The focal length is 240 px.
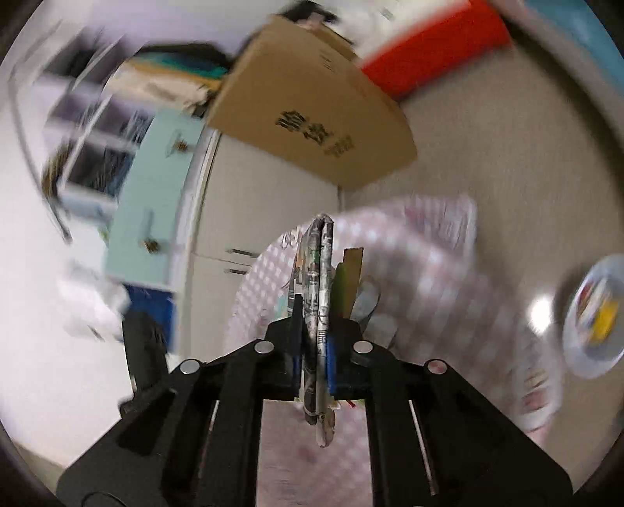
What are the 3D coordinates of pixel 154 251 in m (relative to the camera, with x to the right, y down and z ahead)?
(-0.552, 0.039, 0.703)

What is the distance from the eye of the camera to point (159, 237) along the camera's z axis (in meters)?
0.726

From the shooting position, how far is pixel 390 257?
0.217 meters

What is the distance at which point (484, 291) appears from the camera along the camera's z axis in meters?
0.142

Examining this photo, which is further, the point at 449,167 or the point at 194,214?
the point at 449,167

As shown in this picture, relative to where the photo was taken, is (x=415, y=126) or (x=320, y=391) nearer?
(x=320, y=391)

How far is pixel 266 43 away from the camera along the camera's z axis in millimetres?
508

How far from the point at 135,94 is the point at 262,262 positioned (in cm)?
101.3

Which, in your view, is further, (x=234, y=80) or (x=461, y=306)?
(x=234, y=80)

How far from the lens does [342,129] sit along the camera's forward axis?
868 mm

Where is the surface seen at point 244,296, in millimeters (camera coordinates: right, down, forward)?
(-134, 107, 443)

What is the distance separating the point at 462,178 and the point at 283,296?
859 mm

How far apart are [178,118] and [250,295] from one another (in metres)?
0.888

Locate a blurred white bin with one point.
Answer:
(597,316)

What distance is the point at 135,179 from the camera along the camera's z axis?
68.7cm

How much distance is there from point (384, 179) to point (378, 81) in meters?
0.493

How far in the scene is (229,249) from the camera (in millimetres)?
797

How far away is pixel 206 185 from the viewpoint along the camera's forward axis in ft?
2.581
